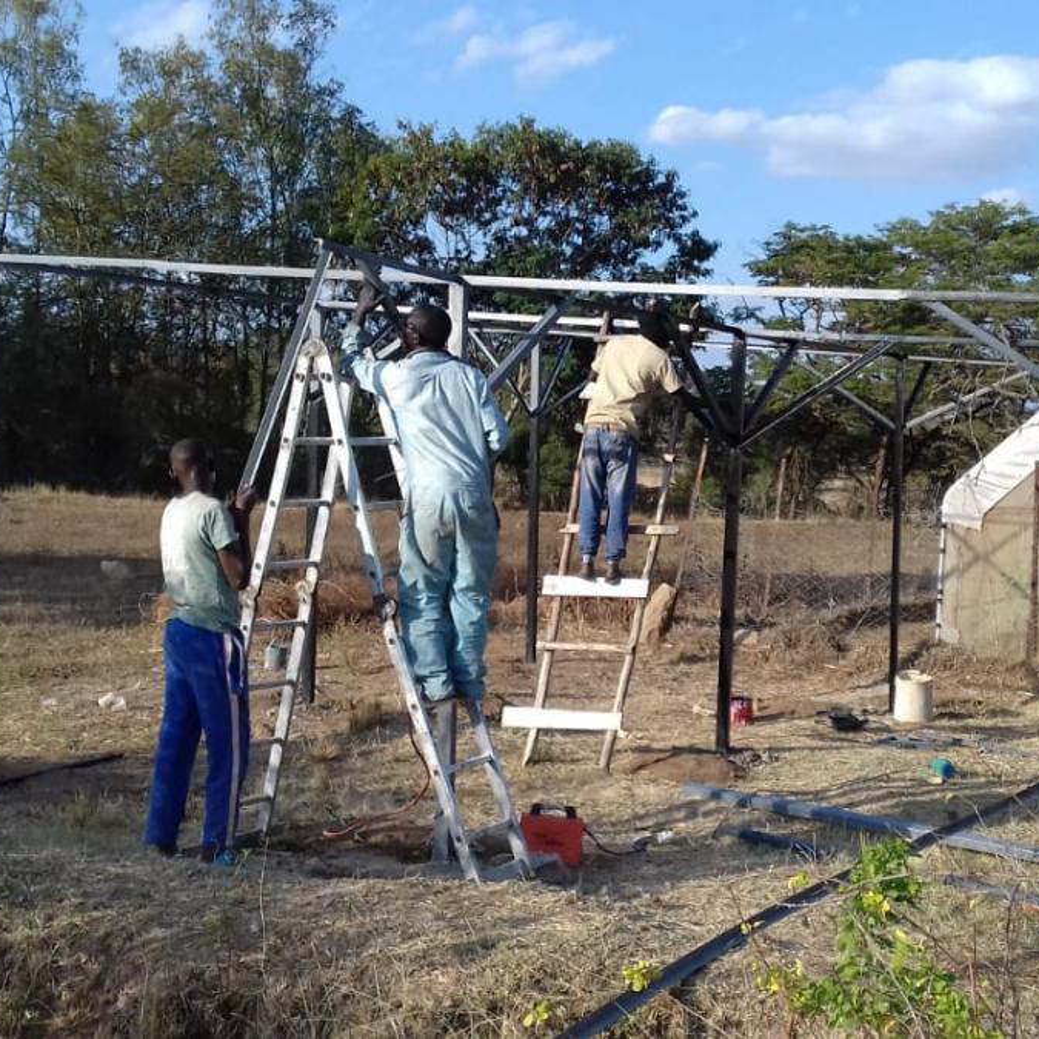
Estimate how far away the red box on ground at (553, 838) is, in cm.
679.3
